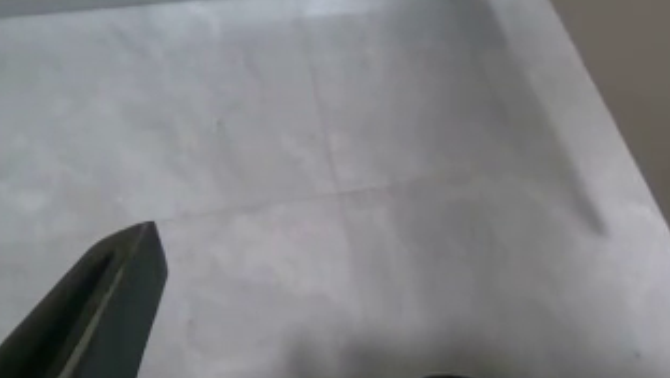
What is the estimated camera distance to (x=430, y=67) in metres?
0.88

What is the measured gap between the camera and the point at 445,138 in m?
0.85

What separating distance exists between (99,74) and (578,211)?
57.4 centimetres

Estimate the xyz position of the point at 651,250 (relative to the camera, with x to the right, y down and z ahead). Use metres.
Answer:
(0.383, 0.074, 0.831)

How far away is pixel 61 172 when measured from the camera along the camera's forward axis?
768 millimetres

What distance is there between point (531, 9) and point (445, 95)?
179 millimetres

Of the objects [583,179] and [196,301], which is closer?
[196,301]

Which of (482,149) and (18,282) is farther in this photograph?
(482,149)

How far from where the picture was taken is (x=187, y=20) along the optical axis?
0.85 m

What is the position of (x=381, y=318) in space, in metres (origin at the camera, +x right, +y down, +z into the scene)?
(0.049, 0.142, 0.757)

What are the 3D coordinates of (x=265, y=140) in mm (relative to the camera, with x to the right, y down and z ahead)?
(-80, -53, 818)

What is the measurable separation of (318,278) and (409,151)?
19.0cm

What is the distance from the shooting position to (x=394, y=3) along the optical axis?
2.961 ft

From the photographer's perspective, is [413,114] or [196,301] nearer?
[196,301]

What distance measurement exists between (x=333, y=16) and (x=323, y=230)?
0.27 m

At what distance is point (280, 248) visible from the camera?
77.2 centimetres

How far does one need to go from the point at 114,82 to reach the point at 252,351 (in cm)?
33.6

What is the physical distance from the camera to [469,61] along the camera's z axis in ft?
2.93

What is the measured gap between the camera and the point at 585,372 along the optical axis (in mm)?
765

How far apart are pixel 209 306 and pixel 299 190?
165 mm

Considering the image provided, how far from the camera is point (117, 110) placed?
2.627ft
